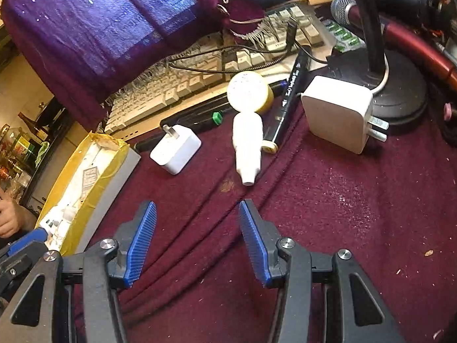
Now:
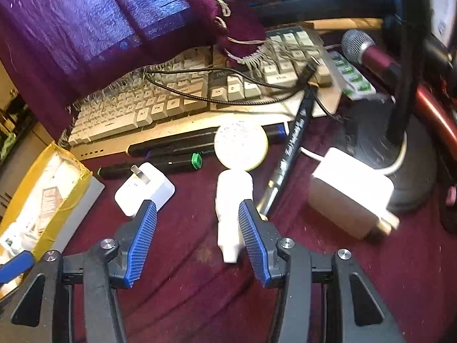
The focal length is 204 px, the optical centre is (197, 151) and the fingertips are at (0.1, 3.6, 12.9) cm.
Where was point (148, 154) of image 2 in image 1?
[177, 122]
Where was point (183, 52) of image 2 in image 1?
[198, 40]
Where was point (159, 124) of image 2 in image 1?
[185, 100]
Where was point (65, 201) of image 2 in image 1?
[105, 170]
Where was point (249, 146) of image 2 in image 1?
[254, 92]
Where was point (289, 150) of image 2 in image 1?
[288, 92]
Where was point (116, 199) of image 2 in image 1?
[151, 157]
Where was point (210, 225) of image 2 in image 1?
[231, 163]
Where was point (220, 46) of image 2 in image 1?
[226, 29]
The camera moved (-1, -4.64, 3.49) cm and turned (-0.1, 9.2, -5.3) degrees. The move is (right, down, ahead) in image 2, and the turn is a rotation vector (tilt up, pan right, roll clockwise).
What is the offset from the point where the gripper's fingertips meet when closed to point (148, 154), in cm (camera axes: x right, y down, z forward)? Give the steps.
Match in image 1: (177, 122)
Lens distortion: small
Without the rotation = (177, 122) rotated by (0.1, -9.2, 5.3) degrees = (146, 117)
Disparity in y = 117 - 154 = -37 px
Pixels from centre = 117 - 151 = -34 px
Depth = (focal length · move down - pixels from centre · move ahead) / disparity = (204 · (-4.64) - (-34) · 3.49) / (-37) = (-946.56 - (-118.66)) / (-37) = -827.9 / (-37) = 22.4 cm
Right of the camera ≈ -5.5 cm
Down from the camera ≈ 0.2 cm
Offset = (right, down, depth) - fingertips = (-5.5, 0.2, 22.4) - (0.1, 3.6, 12.9) = (-5.6, -3.4, 9.5) cm
Is that point where the fingertips would close? no
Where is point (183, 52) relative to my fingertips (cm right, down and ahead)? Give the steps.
Match in image 1: (198, 40)
Lens distortion: too large to triangulate
Depth ≈ 27.8 cm
Right of the camera ≈ -2.0 cm
Down from the camera ≈ -14.7 cm
Offset = (right, down, depth) - fingertips = (-2.0, -14.7, 27.8) - (0.1, 3.6, 12.9) = (-2.1, -18.3, 14.9) cm
Is that point where the fingertips would close? no
